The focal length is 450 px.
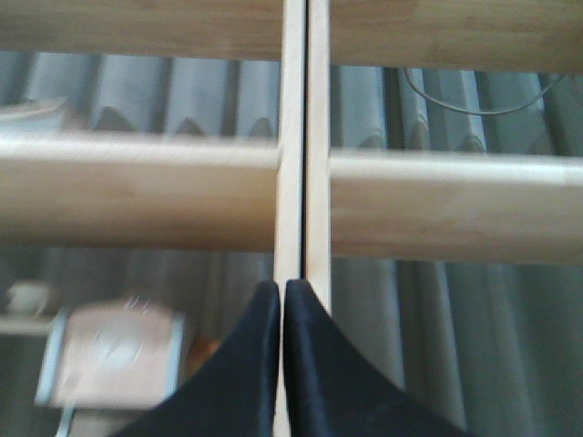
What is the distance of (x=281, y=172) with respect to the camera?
0.393 metres

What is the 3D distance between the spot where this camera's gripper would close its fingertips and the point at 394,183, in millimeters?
319

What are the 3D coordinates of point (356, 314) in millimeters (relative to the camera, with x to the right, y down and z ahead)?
(122, 177, 700)

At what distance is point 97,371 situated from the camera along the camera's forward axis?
45.4 cm

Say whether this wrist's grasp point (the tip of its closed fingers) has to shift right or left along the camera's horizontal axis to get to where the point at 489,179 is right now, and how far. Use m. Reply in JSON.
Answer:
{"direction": "right", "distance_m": 0.191}

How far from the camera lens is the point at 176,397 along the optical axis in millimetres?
68

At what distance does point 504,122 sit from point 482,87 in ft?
0.292

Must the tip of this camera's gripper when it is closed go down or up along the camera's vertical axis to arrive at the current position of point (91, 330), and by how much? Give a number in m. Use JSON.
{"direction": "down", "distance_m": 0.102}

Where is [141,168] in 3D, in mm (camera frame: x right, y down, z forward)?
(-123, -29, 411)

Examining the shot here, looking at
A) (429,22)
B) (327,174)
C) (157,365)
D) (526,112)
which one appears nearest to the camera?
(327,174)

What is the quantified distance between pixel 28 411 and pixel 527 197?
2.278 ft

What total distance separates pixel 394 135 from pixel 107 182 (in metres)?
0.562

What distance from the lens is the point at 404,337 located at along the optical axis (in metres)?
0.697

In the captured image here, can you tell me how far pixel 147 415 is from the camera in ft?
0.205

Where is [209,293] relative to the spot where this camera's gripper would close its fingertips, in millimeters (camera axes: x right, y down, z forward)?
(-107, 118, 598)

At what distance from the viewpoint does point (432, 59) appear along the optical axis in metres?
0.743

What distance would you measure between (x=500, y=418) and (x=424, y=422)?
721 millimetres

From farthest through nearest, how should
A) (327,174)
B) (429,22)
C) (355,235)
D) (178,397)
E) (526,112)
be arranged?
(526,112) → (429,22) → (355,235) → (327,174) → (178,397)

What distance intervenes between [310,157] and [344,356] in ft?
1.058

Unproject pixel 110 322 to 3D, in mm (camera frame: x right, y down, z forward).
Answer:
(-170, 125, 465)

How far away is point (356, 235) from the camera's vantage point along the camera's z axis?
0.549 meters

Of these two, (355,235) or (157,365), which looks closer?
(157,365)

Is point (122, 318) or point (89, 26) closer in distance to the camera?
point (122, 318)

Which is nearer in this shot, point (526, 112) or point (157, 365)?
point (157, 365)

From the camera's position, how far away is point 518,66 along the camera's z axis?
2.470ft

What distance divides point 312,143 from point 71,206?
0.954 ft

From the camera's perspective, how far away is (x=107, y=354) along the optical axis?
0.459 m
